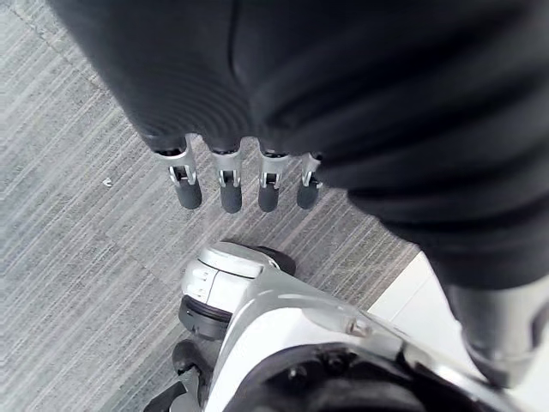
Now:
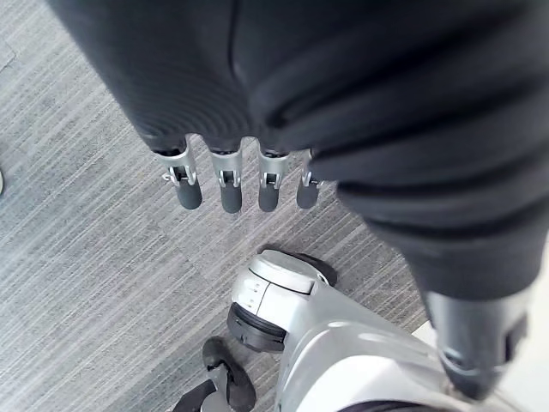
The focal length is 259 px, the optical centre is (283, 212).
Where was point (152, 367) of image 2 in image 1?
[120, 384]
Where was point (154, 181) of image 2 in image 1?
[95, 189]
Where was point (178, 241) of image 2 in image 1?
[131, 249]
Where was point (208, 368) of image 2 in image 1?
[179, 373]
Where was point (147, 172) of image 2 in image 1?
[85, 180]
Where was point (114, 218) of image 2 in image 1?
[55, 233]
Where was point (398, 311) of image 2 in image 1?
[357, 286]
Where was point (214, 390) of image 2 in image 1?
[183, 391]
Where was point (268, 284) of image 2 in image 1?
[217, 272]
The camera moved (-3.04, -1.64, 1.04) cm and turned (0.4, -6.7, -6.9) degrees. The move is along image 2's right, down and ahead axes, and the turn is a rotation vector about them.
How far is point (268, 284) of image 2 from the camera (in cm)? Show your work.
Match in image 1: (217, 272)
Lens distortion: small
Without the rotation = (217, 272) rotated by (-0.4, 6.7, 6.9) degrees = (242, 266)
Parallax in x = 242 - 268 = -26 px
Pixels from centre = 242 - 283 = -41 px
Depth = (focal length * move right - pixels from centre * move ahead) / parallax = (259 * (-3.04) - (-41) * 1.04) / (-26) = (-787.36 - (-42.64)) / (-26) = -744.72 / (-26) = 28.6 cm
